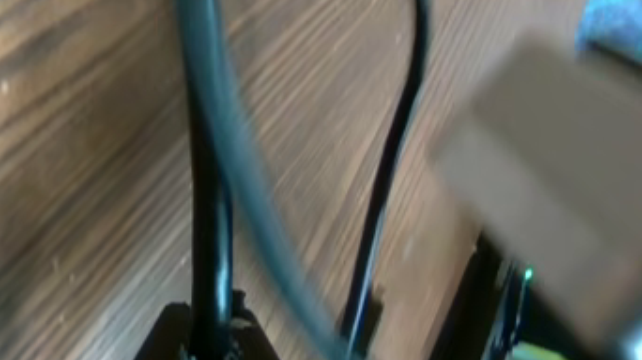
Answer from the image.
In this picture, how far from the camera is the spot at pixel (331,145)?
Somewhere near 9.4 in.
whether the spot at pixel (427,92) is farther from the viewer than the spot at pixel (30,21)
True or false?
True
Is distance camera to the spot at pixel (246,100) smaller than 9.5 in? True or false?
True
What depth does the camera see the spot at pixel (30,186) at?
Its depth is about 4.6 in.
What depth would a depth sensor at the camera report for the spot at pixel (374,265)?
11.9 in or so.
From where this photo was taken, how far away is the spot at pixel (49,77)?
Maybe 4.6 in.
